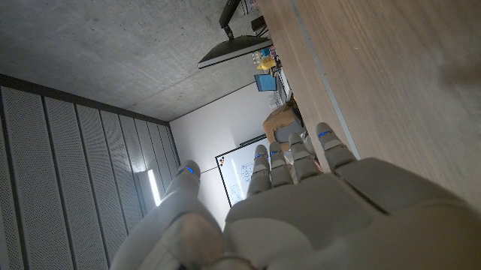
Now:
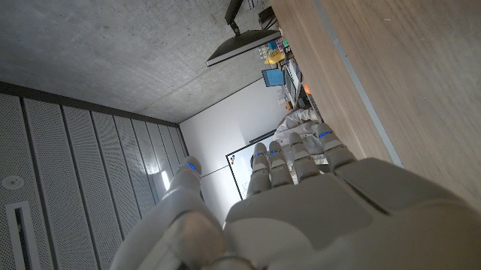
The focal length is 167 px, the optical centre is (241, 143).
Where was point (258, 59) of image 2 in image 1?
[251, 64]
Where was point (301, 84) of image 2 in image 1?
[291, 91]
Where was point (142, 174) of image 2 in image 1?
[127, 172]
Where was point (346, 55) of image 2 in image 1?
[325, 73]
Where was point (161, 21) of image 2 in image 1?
[154, 18]
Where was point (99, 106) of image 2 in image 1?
[85, 99]
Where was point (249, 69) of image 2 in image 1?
[242, 72]
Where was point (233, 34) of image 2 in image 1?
[227, 38]
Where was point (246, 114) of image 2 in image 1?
[238, 116]
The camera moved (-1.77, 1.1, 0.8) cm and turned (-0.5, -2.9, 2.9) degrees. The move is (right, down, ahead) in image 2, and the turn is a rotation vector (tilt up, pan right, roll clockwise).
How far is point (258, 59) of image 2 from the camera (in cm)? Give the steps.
Same point in image 1: (251, 64)
Lens distortion: small, but non-square pixels can throw off triangulation
Estimated depth ≈ 193.0 cm
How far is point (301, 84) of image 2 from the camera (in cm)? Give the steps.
Same point in image 1: (291, 91)
Lens distortion: small
With the camera's turn undone = (291, 91) rotated by (0.5, 2.9, -2.9) degrees = (298, 86)
Disparity in x = 298 − 301 = -3 px, too small to triangulate
Estimated depth ≈ 128.9 cm
